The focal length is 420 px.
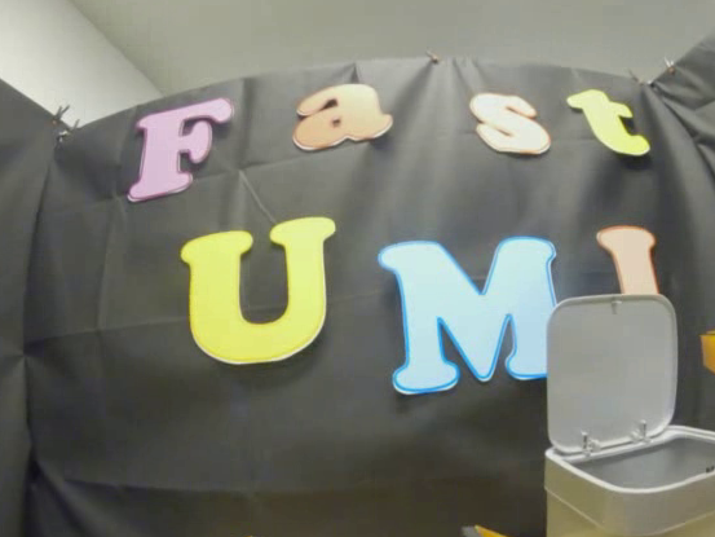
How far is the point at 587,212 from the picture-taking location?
2.793 feet

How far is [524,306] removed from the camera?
0.770 meters

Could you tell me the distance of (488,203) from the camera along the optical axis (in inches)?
34.15

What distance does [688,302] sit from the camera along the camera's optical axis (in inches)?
29.93

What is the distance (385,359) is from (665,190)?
0.900 metres

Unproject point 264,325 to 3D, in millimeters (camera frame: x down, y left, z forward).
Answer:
(124, 185, 797)

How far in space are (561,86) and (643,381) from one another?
40.03 inches

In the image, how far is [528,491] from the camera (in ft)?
2.068

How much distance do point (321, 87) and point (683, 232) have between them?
102.6cm

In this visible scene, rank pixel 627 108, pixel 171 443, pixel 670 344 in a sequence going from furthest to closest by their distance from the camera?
pixel 627 108 → pixel 171 443 → pixel 670 344

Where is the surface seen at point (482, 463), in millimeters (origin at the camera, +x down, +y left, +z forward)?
(400, -240, 661)

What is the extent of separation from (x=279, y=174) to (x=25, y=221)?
775 millimetres

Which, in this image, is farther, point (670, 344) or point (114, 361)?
point (114, 361)

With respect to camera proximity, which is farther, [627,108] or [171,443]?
[627,108]

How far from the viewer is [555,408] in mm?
438

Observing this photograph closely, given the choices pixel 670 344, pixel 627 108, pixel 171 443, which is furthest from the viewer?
pixel 627 108

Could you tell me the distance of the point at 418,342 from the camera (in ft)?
2.496

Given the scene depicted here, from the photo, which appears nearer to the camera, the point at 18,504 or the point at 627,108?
the point at 18,504

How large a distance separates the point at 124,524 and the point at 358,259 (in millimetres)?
875

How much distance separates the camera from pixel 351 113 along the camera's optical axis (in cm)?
98.9

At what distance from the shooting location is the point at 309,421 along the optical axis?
72.1 cm

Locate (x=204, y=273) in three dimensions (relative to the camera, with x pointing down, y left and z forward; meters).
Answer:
(0.002, 0.326, 0.850)

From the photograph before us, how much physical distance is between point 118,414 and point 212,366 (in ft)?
0.899
